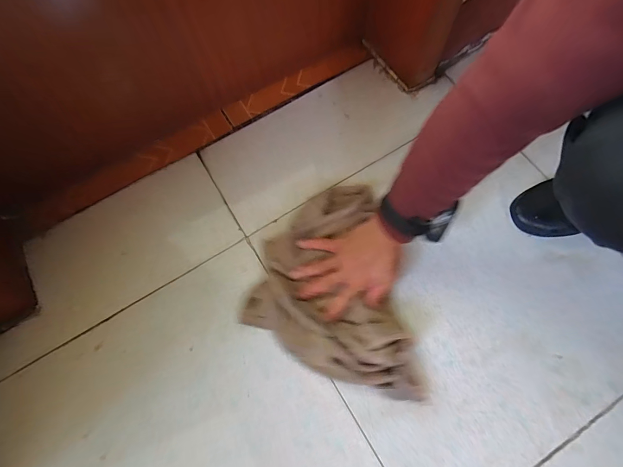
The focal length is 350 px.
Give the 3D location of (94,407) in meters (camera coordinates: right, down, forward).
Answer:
(-0.315, 0.252, 0.505)

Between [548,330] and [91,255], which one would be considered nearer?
[548,330]

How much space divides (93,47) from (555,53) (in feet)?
1.898

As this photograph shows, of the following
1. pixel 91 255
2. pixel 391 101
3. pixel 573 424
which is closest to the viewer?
pixel 573 424

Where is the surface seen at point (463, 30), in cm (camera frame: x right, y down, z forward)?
(27.4, -36.7, 62.8)

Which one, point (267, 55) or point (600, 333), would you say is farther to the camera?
point (267, 55)

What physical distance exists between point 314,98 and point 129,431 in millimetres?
625

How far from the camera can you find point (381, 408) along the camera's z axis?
49.9cm

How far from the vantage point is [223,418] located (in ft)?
1.629

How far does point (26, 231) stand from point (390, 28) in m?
0.720

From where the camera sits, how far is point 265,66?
0.727 meters

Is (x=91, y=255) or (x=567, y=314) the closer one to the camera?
(x=567, y=314)

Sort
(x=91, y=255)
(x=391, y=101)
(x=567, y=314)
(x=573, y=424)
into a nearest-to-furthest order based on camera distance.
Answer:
(x=573, y=424)
(x=567, y=314)
(x=91, y=255)
(x=391, y=101)

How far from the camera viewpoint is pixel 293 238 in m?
0.559

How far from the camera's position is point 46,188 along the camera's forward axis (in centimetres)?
60.2

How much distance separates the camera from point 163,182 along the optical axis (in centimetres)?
63.2

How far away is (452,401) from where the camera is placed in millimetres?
495

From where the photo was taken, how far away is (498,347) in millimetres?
518

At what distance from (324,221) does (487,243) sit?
10.74 inches

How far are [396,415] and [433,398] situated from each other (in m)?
0.058

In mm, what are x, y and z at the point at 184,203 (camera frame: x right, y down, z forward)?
(-226, -54, 619)

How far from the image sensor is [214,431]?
0.491 meters

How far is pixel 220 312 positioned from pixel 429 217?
13.55 inches
